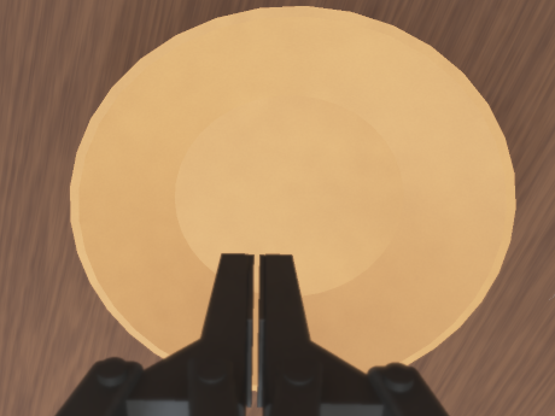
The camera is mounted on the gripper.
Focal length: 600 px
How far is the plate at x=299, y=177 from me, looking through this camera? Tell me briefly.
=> Looks like 21.9 centimeters.
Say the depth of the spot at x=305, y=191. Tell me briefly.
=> Around 22.2 centimeters.
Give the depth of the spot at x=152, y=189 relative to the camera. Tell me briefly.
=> The spot at x=152, y=189 sits about 21.7 centimeters away.
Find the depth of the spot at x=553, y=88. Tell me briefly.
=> Somewhere near 20.8 centimeters.
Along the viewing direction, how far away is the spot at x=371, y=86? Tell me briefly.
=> Its depth is about 19.6 centimeters.
